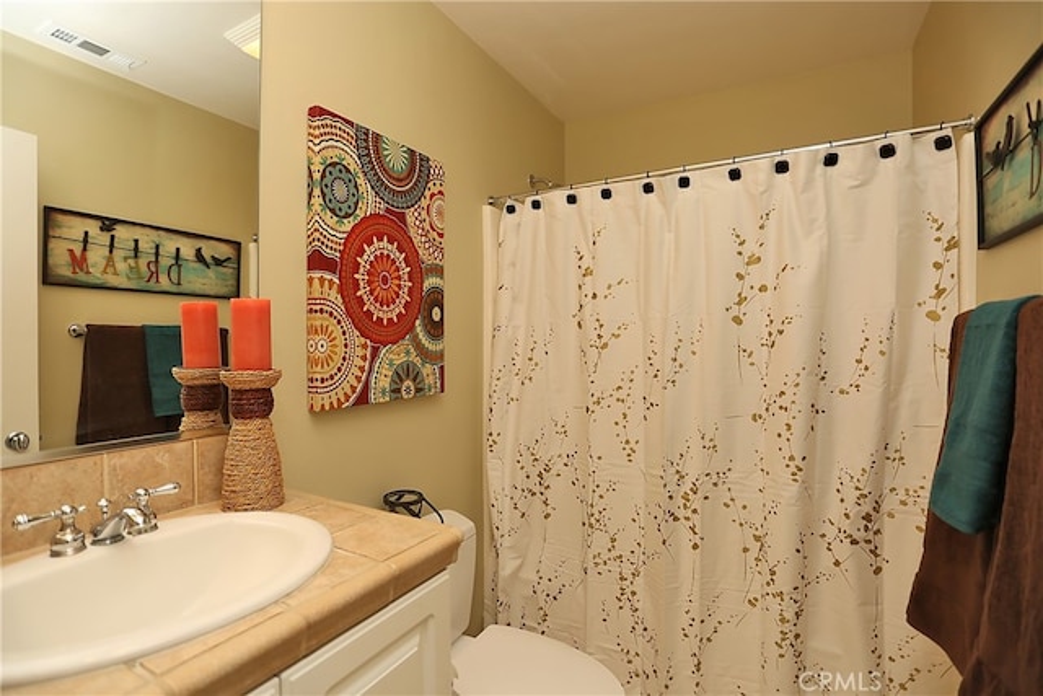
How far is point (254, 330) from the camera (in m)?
1.033
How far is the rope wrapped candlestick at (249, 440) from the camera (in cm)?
102.6
